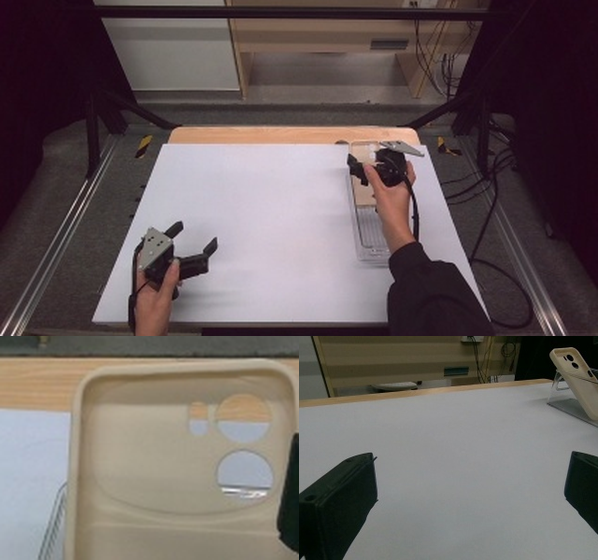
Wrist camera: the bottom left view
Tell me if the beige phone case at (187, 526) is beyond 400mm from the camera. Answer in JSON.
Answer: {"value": false}
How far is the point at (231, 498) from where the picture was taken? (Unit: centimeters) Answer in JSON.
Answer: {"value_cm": 16.5}
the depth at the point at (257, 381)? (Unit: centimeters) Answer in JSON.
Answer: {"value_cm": 16.6}
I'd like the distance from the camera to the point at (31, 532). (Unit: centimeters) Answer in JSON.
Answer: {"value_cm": 24.0}
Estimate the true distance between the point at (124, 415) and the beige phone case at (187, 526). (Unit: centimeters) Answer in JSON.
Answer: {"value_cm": 4.6}
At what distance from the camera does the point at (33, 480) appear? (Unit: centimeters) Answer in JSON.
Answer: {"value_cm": 26.6}
